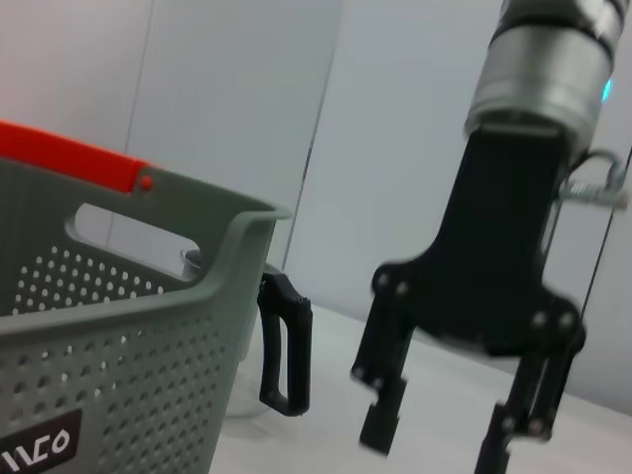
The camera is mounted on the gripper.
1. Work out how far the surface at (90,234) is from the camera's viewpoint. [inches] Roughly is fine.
26 inches
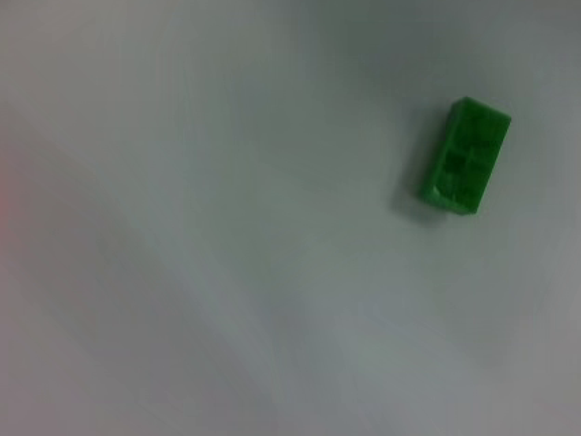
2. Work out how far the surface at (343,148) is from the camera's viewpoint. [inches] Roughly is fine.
10 inches
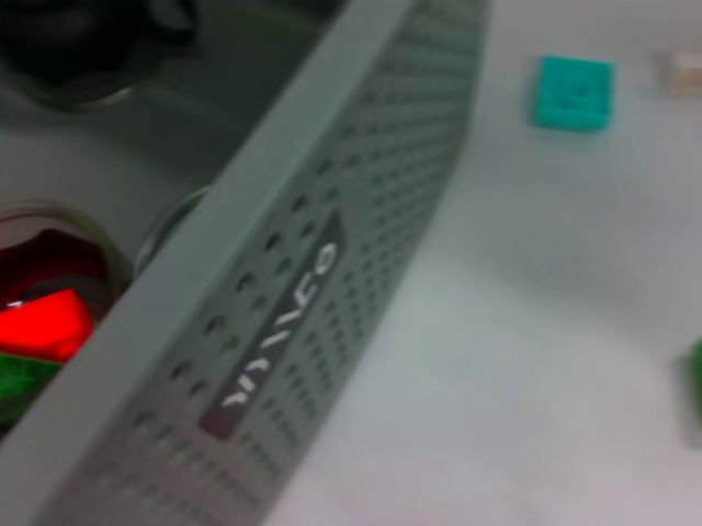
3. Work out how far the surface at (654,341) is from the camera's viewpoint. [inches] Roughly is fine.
10 inches
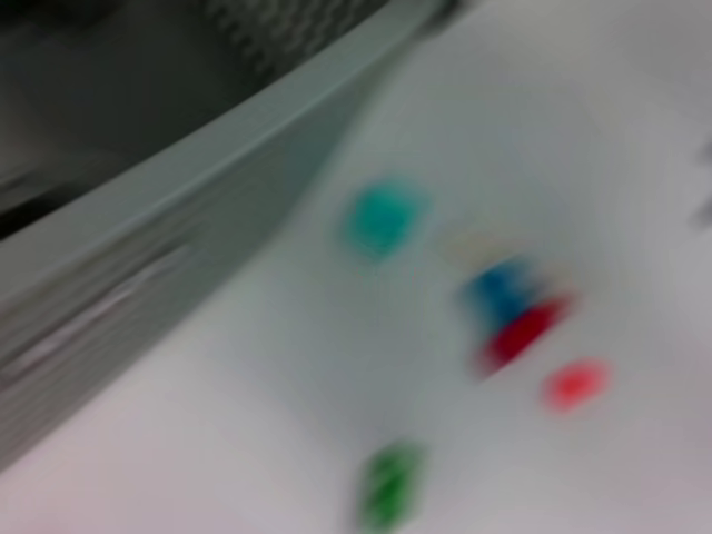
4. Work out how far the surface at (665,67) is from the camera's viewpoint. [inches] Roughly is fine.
19 inches
